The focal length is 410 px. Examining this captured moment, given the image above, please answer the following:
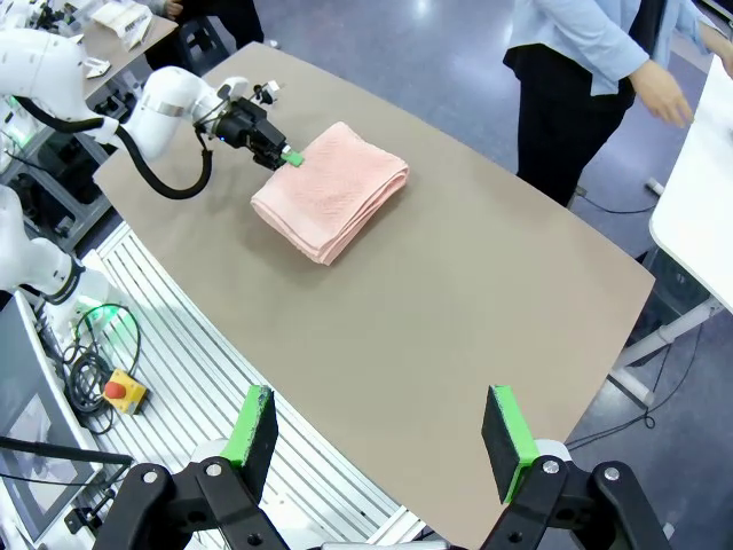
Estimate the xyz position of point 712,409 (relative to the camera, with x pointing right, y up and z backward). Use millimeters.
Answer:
(1510, -554, -1297)

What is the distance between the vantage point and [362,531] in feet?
2.224

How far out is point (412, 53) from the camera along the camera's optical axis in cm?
224.3

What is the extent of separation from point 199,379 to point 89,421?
337 millimetres

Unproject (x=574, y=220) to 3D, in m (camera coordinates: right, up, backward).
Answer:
(0.395, 0.120, -0.722)

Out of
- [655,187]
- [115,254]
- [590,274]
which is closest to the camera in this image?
[590,274]

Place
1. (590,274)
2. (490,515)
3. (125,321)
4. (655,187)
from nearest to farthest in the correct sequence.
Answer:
(490,515) < (590,274) < (125,321) < (655,187)

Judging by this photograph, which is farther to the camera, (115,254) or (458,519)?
(115,254)

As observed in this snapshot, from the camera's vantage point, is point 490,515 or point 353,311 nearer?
point 490,515

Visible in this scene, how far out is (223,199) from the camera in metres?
0.815

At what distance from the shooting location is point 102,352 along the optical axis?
2.870 ft

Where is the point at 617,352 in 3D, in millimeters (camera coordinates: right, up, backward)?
(430, -119, -618)

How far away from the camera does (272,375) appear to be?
663 millimetres

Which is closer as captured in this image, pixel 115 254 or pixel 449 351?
pixel 449 351

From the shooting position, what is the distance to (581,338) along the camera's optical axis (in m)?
0.635

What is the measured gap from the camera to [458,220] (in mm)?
743

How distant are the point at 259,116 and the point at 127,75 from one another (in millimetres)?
1293

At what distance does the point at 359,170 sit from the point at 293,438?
0.523m

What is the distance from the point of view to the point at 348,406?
0.633 meters

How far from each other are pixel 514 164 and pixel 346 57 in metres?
1.236

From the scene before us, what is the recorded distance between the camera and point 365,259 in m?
0.730

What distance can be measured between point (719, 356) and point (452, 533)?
1.698 m

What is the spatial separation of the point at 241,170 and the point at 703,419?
1.961 meters
